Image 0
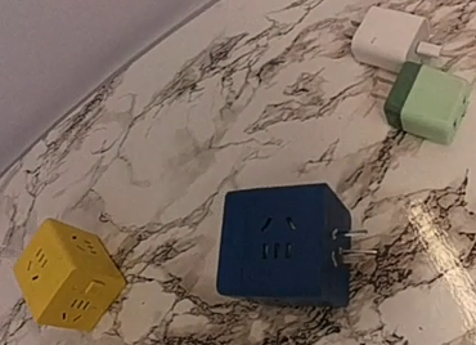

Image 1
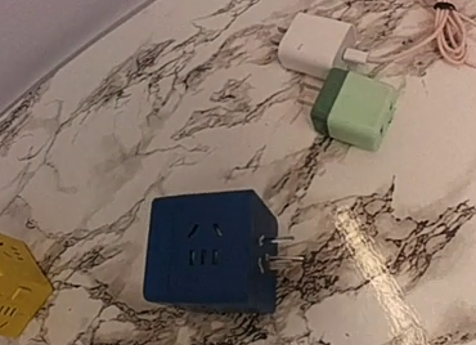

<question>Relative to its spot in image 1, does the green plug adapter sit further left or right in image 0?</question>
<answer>right</answer>
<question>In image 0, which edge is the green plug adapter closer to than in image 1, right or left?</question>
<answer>right</answer>
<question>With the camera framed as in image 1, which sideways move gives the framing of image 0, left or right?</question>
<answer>left</answer>
